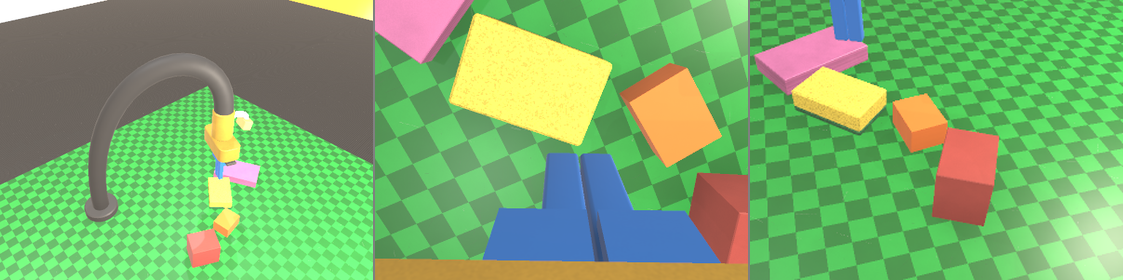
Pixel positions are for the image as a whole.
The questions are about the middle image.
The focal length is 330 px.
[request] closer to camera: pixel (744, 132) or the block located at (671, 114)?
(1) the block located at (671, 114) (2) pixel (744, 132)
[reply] 1
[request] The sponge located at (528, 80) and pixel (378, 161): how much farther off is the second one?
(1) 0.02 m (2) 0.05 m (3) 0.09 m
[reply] 2
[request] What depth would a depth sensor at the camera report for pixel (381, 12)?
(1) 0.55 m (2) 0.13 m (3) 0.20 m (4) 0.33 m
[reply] 3
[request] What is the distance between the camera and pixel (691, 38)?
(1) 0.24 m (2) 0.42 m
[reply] 1
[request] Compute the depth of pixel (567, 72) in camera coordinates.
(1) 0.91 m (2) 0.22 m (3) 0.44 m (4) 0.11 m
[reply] 2
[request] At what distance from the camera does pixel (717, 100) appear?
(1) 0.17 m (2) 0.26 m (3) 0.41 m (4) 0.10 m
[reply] 2
